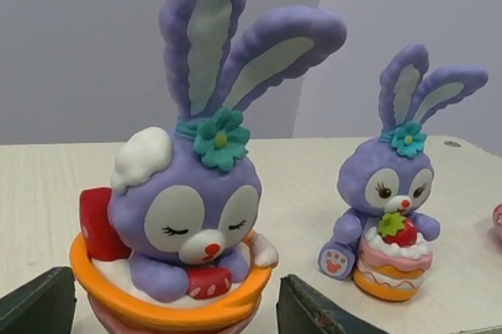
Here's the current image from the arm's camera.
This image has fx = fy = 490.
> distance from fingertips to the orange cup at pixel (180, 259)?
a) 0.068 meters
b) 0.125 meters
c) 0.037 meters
c
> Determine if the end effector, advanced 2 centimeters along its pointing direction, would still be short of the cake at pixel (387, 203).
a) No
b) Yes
b
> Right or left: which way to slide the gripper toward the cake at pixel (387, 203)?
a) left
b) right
b
